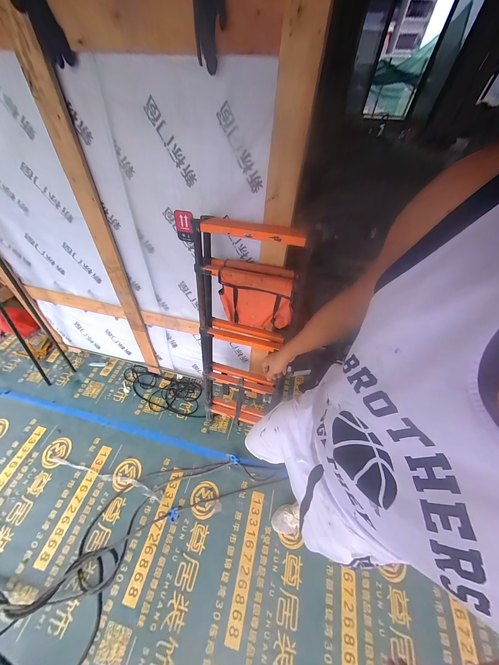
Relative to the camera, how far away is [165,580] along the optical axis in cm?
101.7

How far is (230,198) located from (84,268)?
0.879 m

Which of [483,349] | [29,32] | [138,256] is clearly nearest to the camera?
[483,349]

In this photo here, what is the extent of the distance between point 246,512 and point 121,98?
179.6cm

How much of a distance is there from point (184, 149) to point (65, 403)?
1668 millimetres

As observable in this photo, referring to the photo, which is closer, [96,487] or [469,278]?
[469,278]

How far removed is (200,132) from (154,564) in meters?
1.783

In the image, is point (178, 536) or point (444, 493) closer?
point (444, 493)

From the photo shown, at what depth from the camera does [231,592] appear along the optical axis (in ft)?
3.293

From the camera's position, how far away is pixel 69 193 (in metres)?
0.860

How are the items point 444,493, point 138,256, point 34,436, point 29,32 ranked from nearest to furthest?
point 444,493 → point 29,32 → point 138,256 → point 34,436

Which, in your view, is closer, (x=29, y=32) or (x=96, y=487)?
(x=29, y=32)

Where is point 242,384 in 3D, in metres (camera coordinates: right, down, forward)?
(-0.038, 0.268, 1.123)

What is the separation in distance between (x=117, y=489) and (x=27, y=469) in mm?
546

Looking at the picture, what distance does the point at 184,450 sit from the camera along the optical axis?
132.3 cm

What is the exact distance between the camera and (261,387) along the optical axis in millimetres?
1110

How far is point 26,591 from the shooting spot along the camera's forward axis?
965 mm

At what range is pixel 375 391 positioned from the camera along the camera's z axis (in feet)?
0.774

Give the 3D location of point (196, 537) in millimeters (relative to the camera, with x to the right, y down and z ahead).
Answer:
(-269, 1048, 1111)

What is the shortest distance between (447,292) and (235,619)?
1526mm

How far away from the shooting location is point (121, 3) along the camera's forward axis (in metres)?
0.505

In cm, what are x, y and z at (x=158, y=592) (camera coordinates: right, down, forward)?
(-41.7, 118.7, 99.5)

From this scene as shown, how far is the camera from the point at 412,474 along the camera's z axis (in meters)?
0.216
